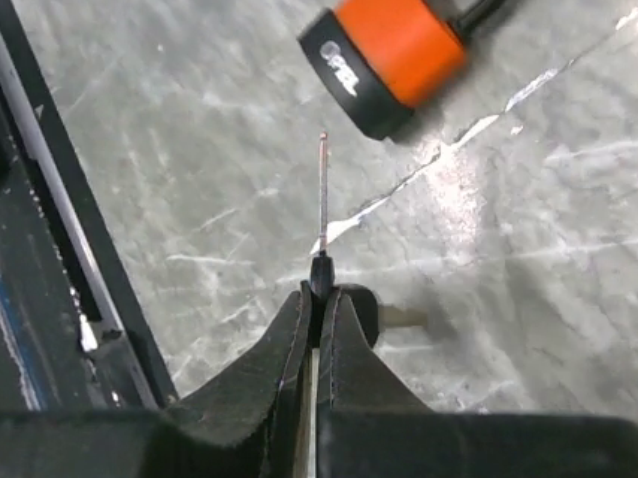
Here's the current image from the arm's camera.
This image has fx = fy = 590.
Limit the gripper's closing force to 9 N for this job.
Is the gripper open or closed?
Closed, or nearly so
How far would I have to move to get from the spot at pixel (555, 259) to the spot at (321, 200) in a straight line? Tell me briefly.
Around 8.7 centimeters.
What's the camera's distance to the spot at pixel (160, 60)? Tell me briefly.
The camera is 27.6 centimeters from the spot at pixel (160, 60).
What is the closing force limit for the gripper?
The closing force limit is 9 N.
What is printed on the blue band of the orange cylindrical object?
The band on the orange object is black, not blue, and its white marking is too blurry to read.
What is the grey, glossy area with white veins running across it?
A marble-look surface
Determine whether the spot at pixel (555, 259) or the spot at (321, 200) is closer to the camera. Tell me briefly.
The spot at pixel (555, 259) is nearer.
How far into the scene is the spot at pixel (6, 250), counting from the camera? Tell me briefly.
I'd estimate 35.3 centimeters.
